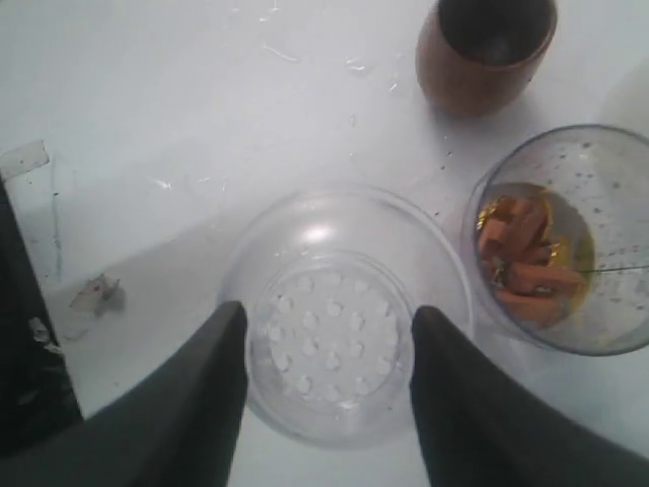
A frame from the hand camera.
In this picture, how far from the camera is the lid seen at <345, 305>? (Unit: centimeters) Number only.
11.1
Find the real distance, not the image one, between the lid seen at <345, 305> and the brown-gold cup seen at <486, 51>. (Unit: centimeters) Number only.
26.5
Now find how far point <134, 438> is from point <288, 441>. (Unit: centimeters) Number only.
2.1
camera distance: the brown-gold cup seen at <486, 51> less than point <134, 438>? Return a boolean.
false
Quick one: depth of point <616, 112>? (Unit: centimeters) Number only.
33.3
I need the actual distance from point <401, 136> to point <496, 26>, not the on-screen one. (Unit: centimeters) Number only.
8.8
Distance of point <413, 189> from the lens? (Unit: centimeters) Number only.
33.9
